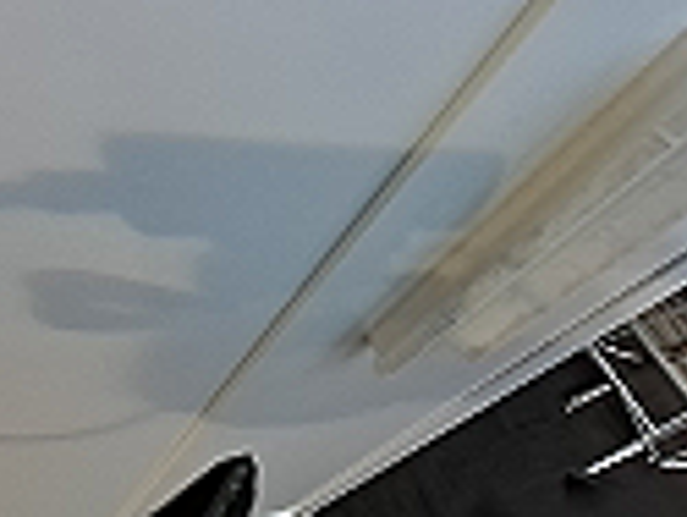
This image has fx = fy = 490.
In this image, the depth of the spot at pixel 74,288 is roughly 178mm.
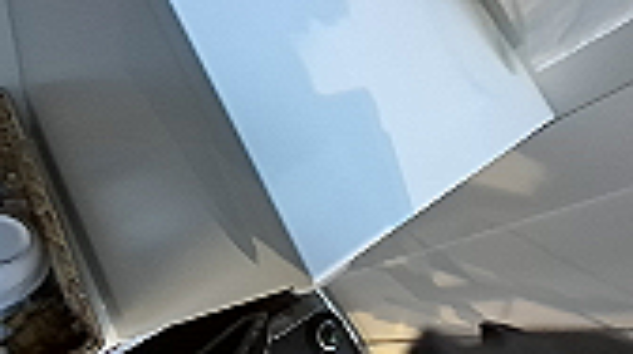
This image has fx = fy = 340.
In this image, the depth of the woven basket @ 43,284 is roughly 594mm.
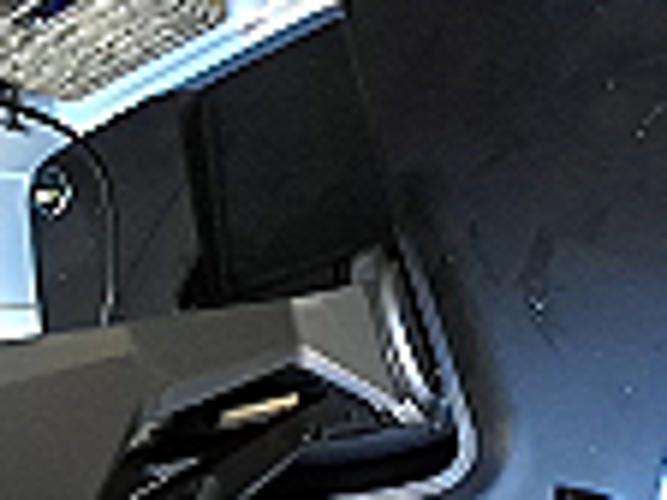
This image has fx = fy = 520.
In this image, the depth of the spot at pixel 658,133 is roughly 364mm.
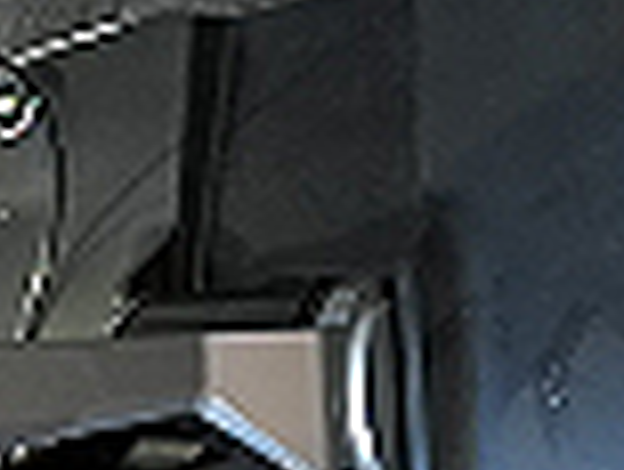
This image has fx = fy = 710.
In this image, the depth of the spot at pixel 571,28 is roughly 423mm.
